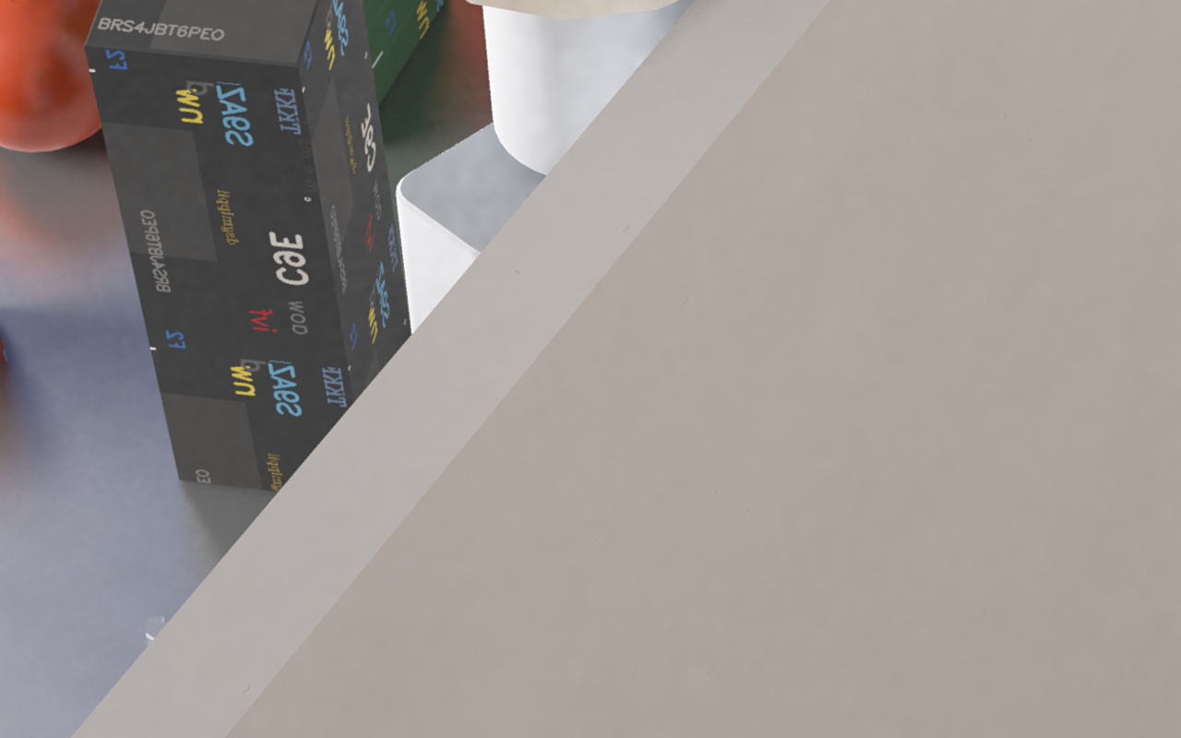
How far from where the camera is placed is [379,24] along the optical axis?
59.63 inches

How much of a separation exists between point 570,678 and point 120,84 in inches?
22.38

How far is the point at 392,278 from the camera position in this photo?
1416 mm

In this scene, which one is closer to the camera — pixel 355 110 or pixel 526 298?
pixel 526 298

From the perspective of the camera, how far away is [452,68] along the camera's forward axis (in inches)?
60.86

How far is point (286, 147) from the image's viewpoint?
1290 mm

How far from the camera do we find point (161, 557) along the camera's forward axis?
1.412 meters

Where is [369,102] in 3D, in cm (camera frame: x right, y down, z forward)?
(-7.0, -8.4, 135.6)

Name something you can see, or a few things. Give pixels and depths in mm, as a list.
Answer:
- box (251, 220): 1319 mm

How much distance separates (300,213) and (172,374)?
101mm

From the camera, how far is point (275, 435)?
1.402 m

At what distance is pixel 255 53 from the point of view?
1265mm

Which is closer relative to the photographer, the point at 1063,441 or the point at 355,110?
the point at 1063,441

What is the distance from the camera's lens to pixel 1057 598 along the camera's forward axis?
0.987 metres

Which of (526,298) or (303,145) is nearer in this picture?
(526,298)

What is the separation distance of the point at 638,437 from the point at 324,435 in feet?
2.205

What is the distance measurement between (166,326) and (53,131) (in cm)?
15.8

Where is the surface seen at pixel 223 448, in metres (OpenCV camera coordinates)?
(-0.120, 0.026, 1.413)
